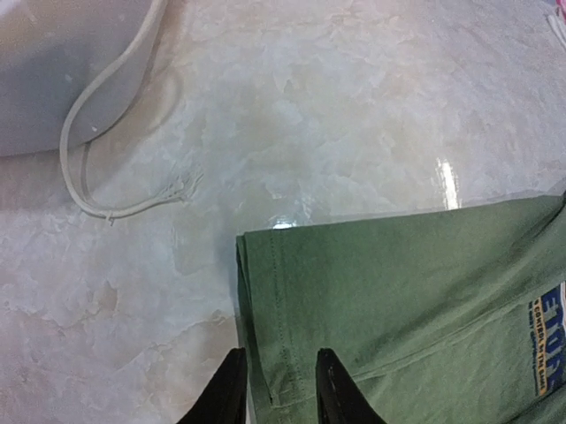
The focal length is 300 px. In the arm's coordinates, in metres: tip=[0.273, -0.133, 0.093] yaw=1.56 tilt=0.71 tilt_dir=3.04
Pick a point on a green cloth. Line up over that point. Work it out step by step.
Green cloth: pixel (437, 306)
Going straight down, the gripper lands at: (270, 329)
Error right in the picture: about 0.119 m
Error up in the picture: about 0.008 m
Picture right, in the arm's axes = (cos(yaw), sin(yaw)) = (cos(1.56), sin(1.56)) = (0.011, 1.000)
Picture up, in the arm's axes = (-sin(yaw), cos(yaw)) = (-1.000, 0.011)
Move = error right * picture right + error up * picture up = 0.119 * (0.011, 1.000) + 0.008 * (-1.000, 0.011) = (-0.007, 0.119) m
Target = tip + move = (0.273, -0.133) + (-0.007, 0.119) = (0.266, -0.014) m
Distance to move = sqrt((-0.007)^2 + 0.119^2) = 0.119 m
Lined up to begin with (within 0.02 m)? 0.119 >= 0.02, so no
